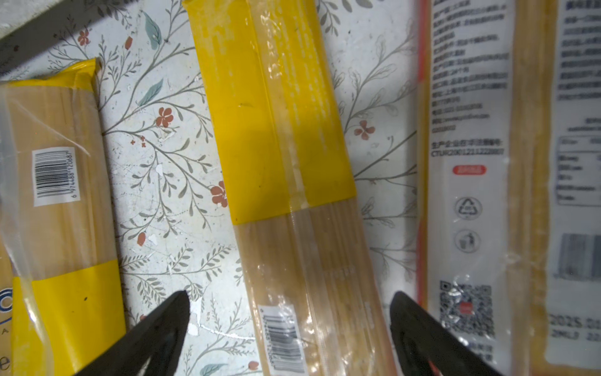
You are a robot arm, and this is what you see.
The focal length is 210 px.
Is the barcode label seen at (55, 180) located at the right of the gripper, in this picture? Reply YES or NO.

NO

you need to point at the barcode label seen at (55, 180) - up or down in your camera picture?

Up

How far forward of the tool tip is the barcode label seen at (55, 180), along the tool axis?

About 74 mm

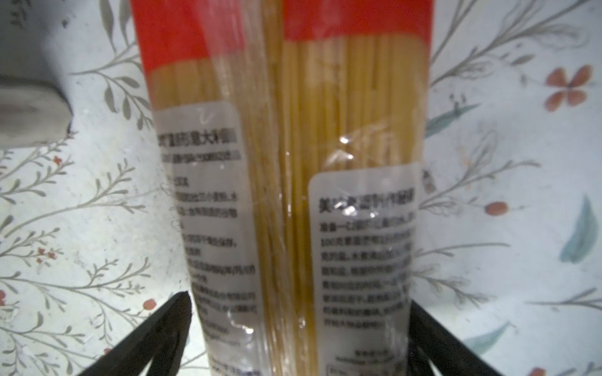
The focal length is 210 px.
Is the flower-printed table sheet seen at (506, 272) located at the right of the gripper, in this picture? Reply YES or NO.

YES

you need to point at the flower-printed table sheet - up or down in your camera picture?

Up

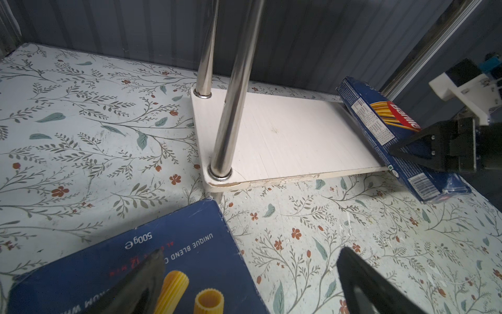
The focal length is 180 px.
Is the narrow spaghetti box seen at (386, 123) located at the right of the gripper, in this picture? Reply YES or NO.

YES

